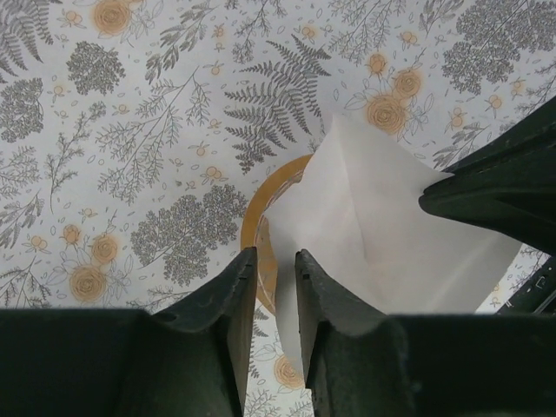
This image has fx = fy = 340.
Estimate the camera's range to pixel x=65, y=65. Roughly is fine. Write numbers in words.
Thirty-six centimetres
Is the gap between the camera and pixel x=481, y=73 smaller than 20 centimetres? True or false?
False
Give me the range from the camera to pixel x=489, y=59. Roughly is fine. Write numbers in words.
Thirty-six centimetres
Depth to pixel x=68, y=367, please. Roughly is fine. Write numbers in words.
Three centimetres
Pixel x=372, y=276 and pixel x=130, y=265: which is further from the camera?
Pixel x=130, y=265
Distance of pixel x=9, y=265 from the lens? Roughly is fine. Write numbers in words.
Thirty-six centimetres
